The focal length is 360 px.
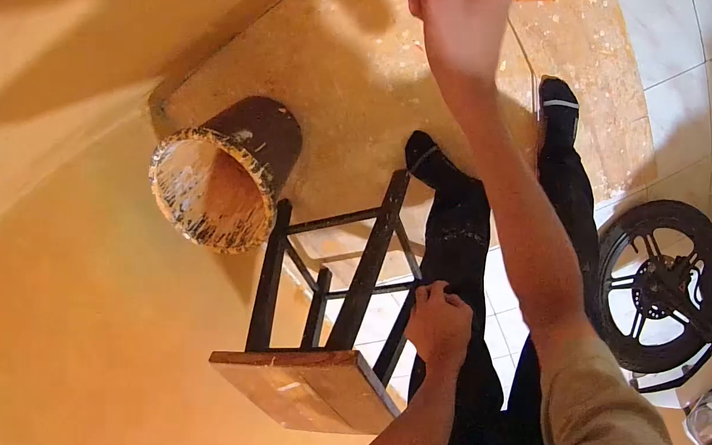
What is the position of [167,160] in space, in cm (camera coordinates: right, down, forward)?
(-40.5, -12.8, 69.4)

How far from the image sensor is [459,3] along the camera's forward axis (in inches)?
6.86

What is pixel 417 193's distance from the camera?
0.933 meters

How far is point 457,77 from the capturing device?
0.678ft

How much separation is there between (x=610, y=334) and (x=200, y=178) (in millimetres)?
1184

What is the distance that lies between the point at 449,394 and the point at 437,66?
0.347m

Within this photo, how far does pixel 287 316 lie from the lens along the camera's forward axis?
119.4 cm

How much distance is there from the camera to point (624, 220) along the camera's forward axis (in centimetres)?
88.5

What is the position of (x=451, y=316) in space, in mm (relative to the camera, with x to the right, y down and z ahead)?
(132, 132, 476)

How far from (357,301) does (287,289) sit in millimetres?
642

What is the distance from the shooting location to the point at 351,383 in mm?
546

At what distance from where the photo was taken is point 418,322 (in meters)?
0.513

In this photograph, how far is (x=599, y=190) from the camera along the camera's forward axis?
82.1 cm

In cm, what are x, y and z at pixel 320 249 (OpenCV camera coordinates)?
(-10.9, 8.4, 112.7)

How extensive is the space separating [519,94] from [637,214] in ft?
1.952

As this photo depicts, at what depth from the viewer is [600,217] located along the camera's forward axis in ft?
2.857
